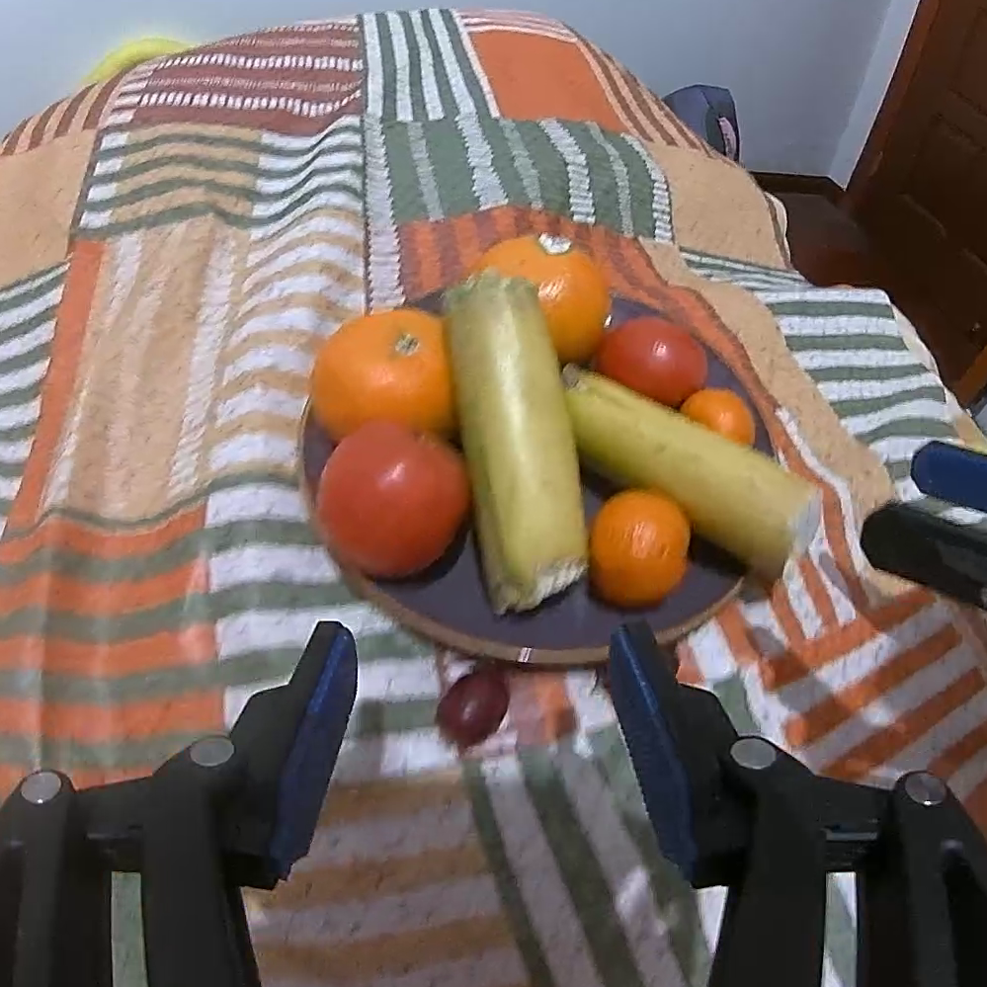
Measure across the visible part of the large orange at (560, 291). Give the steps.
Real span ≈ 5.7 cm
Edge pixels: (510, 239), (602, 336)
Span in the image = sqrt((602 - 510)^2 + (336 - 239)^2) = 134 px
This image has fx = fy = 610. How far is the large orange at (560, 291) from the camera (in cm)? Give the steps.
Distance = focal length * real span / span in the image = 610 * 5.7 / 134 = 25.9 cm
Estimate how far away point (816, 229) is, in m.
1.647
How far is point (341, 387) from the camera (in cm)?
21.0
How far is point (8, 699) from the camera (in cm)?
15.6
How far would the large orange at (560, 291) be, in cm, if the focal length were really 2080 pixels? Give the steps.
Distance = focal length * real span / span in the image = 2080 * 5.7 / 134 = 88.5 cm
